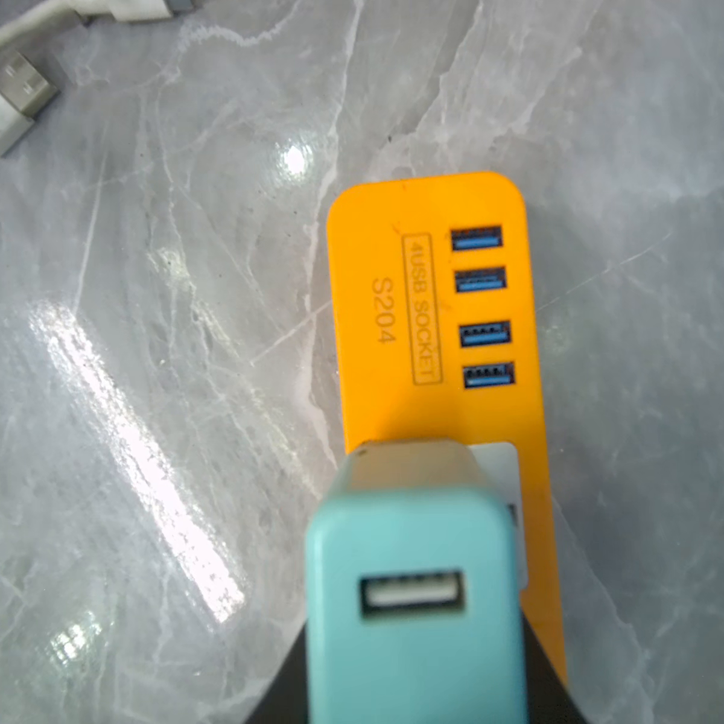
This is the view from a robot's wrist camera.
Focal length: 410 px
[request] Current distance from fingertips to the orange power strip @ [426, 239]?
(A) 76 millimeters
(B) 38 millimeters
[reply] (A) 76 millimeters
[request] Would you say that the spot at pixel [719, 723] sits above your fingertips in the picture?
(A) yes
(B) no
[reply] (B) no
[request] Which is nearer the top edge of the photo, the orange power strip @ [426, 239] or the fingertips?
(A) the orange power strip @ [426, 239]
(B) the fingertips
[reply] (A) the orange power strip @ [426, 239]
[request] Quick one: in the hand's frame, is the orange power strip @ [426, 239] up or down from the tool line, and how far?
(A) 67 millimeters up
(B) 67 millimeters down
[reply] (A) 67 millimeters up
